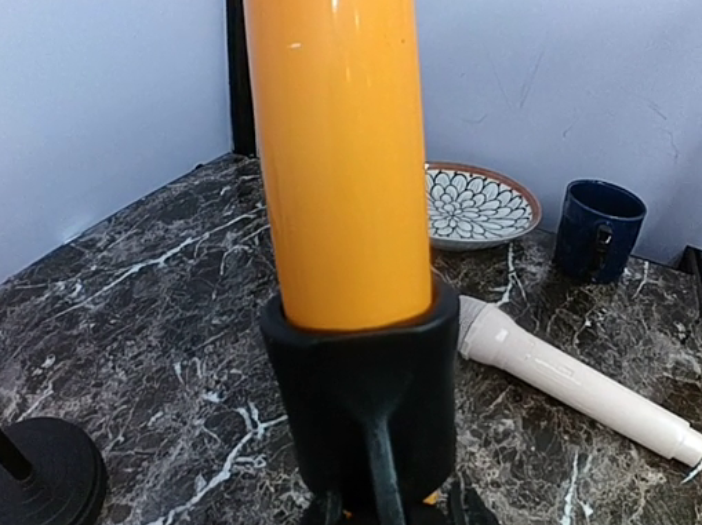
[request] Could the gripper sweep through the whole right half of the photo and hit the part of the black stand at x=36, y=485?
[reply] no
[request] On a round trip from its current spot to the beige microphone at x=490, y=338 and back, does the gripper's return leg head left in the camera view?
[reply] yes
